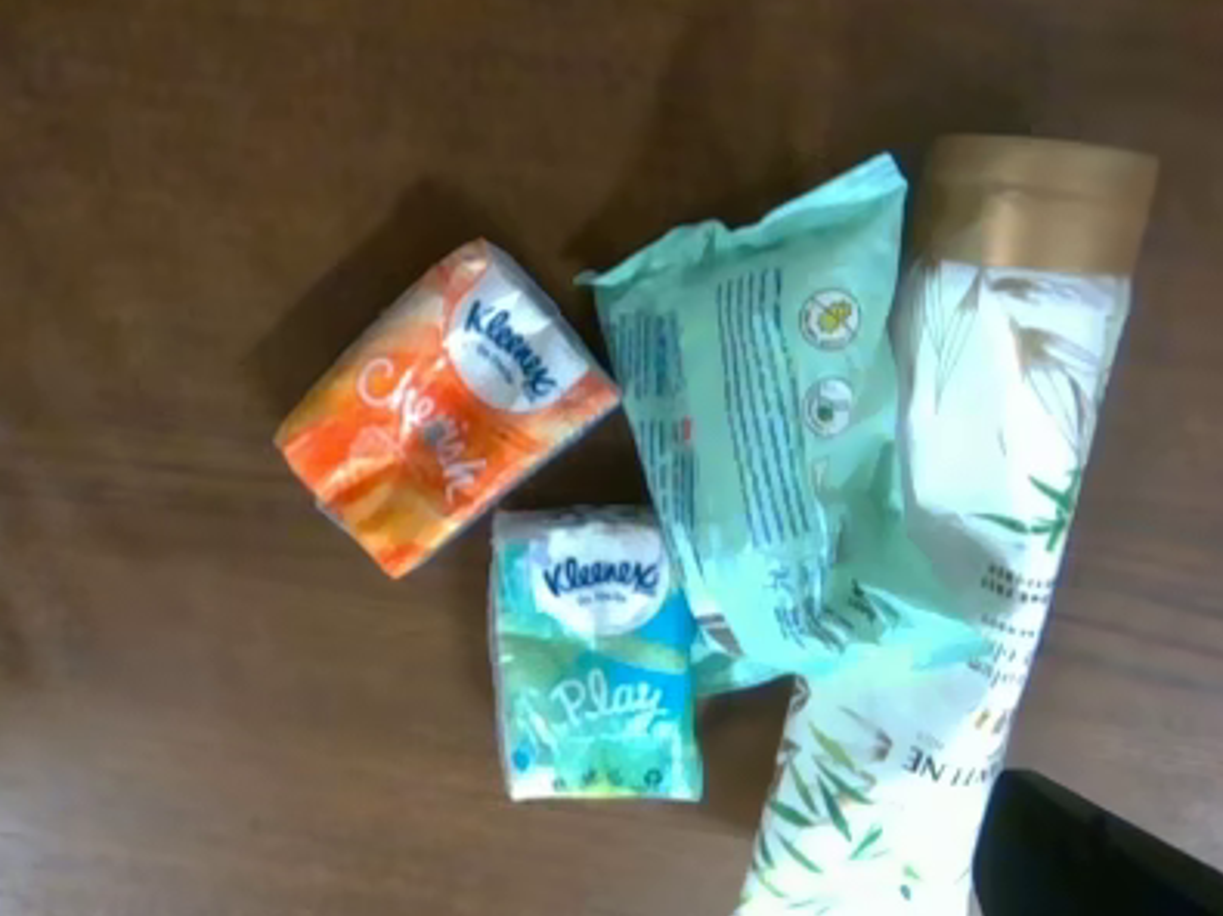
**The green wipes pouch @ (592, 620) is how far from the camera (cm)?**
approximately 25.3 cm

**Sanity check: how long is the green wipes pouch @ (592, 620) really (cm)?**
approximately 7.6 cm

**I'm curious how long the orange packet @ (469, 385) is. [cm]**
approximately 7.7 cm

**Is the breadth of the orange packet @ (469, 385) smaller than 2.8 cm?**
no

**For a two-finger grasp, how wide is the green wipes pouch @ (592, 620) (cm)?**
approximately 4.9 cm

